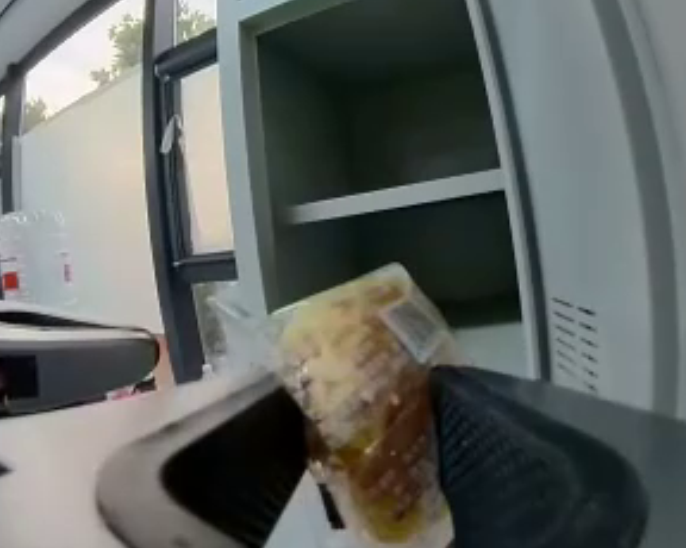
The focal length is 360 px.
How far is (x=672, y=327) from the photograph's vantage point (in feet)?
0.42

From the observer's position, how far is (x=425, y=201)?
33.6cm

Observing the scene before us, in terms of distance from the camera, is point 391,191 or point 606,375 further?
point 391,191

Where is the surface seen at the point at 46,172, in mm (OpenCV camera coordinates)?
(-1770, -491, 1781)

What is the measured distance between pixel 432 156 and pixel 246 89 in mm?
420

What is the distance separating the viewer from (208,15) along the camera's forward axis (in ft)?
3.89

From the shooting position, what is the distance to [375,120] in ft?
2.22

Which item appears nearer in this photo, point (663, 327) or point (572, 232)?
point (663, 327)

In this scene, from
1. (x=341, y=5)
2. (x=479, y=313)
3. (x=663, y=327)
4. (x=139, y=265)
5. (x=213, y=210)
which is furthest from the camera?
(x=139, y=265)

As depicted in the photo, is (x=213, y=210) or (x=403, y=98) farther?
(x=213, y=210)

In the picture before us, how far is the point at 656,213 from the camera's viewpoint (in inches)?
4.83

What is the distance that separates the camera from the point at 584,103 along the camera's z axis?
145mm

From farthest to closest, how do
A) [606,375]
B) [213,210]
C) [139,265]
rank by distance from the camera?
[139,265]
[213,210]
[606,375]

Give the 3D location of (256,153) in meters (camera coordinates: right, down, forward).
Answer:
(-0.092, -0.120, 0.352)

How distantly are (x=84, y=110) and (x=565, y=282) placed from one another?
2.17 m

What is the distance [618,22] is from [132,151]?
1732mm

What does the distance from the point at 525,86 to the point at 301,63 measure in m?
0.35

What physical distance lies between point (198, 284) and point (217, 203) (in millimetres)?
349

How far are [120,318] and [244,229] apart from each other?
5.350 ft

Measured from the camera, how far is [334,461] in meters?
0.10

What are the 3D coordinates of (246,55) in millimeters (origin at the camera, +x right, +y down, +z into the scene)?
(-110, -228, 336)

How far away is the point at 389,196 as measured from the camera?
34.9cm

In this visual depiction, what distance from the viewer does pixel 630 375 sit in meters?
0.15
